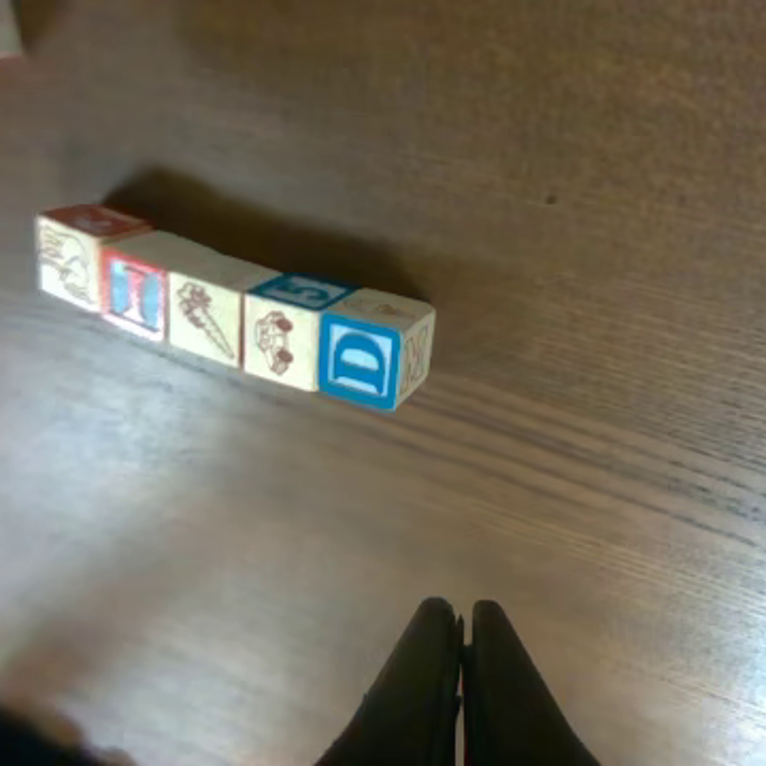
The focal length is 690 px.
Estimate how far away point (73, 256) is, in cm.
25.5
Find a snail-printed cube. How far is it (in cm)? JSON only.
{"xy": [381, 322], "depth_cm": 22.4}
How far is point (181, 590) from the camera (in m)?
0.358
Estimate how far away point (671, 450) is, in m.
0.235
